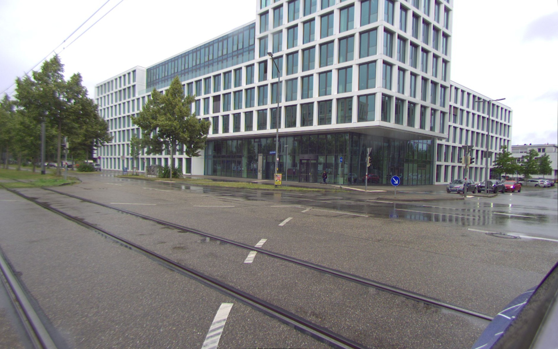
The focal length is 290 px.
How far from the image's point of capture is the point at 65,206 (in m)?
9.56

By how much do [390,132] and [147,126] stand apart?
29071 mm

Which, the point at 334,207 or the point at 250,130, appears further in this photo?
the point at 250,130

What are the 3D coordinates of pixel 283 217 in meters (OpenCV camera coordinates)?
(0.26, 1.38, 8.88)

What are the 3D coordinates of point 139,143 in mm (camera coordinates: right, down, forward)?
(-16215, -3187, 34569)

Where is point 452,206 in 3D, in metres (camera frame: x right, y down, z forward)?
(9.04, 1.72, 14.75)

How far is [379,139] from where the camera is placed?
38.5 m

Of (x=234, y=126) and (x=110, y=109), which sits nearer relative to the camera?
(x=234, y=126)

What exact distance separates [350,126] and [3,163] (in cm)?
5739

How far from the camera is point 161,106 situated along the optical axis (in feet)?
109

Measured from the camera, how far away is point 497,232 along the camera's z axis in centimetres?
789

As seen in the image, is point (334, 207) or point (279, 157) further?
point (279, 157)

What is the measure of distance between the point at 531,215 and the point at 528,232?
5878 mm

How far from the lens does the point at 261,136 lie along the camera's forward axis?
1764 inches

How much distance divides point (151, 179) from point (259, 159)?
1720 centimetres

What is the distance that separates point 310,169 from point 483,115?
4437 cm

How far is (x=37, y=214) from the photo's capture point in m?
7.87

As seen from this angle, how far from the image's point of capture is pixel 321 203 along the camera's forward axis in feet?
44.0

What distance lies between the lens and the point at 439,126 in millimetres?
38248

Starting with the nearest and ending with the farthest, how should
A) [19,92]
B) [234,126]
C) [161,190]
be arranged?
[161,190]
[19,92]
[234,126]

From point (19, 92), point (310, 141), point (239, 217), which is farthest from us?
point (310, 141)

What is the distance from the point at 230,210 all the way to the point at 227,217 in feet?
5.42

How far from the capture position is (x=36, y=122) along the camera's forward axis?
2593 centimetres
